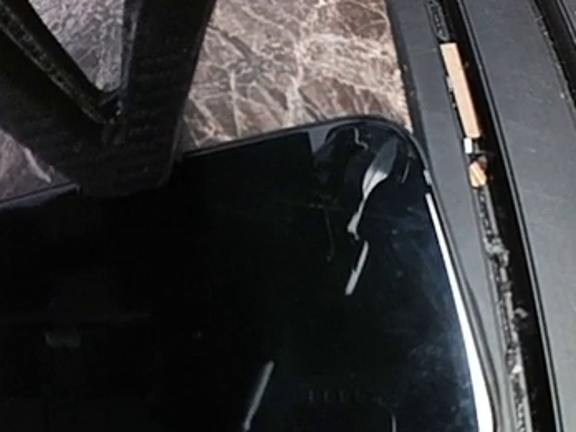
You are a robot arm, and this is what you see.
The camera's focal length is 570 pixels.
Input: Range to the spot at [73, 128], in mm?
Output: 85 millimetres
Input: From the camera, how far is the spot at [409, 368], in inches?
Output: 3.4 inches
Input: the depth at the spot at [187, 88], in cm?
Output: 8.3 centimetres
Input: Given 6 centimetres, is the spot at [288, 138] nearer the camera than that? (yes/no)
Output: No
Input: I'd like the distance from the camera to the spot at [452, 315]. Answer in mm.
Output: 88 millimetres
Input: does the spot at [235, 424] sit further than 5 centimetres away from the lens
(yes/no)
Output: Yes
